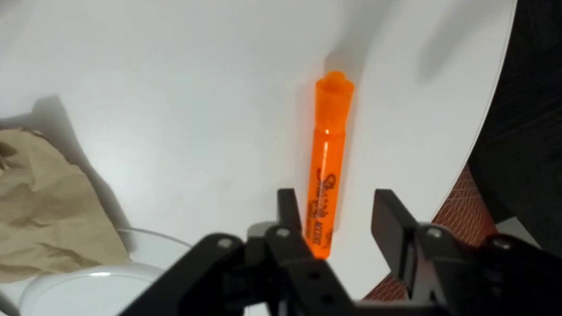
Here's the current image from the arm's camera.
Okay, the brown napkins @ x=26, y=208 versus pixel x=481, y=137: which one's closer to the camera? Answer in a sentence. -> Checking the brown napkins @ x=26, y=208 against pixel x=481, y=137, the one with less depth is the brown napkins @ x=26, y=208.
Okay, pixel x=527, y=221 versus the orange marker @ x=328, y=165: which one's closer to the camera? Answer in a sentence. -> Checking pixel x=527, y=221 against the orange marker @ x=328, y=165, the one with less depth is the orange marker @ x=328, y=165.
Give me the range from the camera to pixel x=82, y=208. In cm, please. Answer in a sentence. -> The camera is separated from pixel x=82, y=208 by 21.3 cm.
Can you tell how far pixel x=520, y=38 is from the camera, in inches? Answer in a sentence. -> The camera is separated from pixel x=520, y=38 by 37.9 in.
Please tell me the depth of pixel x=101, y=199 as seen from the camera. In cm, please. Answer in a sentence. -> In this image, the depth of pixel x=101, y=199 is roughly 21.8 cm.
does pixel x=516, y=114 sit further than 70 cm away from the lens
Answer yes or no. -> yes
